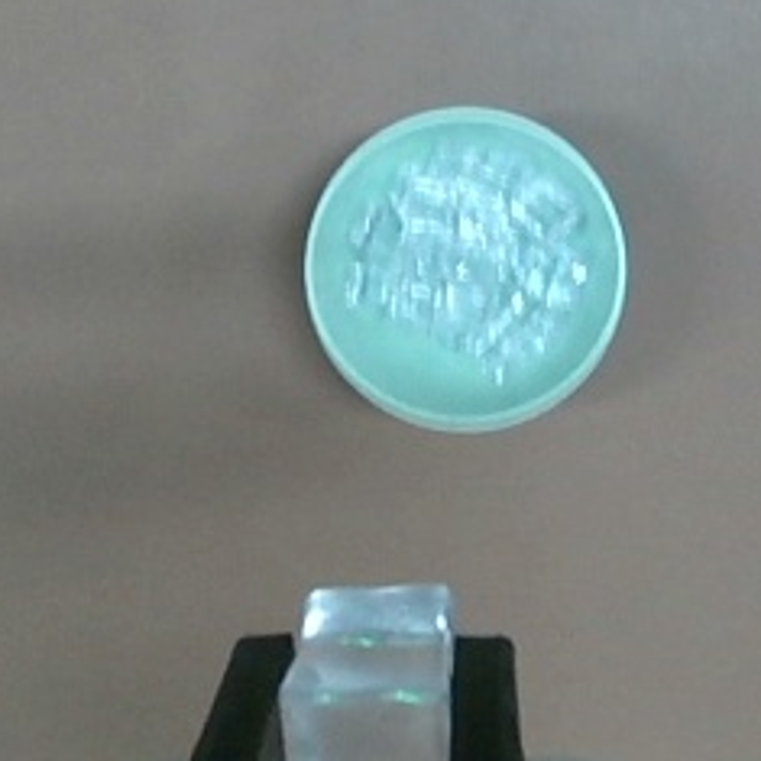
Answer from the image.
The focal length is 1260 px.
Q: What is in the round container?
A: Small clear, shiny pieces
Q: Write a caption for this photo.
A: A gripper faces a mint-green bowl of clear, shiny pieces on a plain grey-brown surface.
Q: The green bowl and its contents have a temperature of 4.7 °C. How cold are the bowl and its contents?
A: 4.7 °C
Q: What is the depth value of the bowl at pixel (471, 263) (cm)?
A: approx. 55.6 centimetres
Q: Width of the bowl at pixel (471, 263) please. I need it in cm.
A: approx. 13.9 centimetres
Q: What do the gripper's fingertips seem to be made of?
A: Clear, soft plastic or silicone
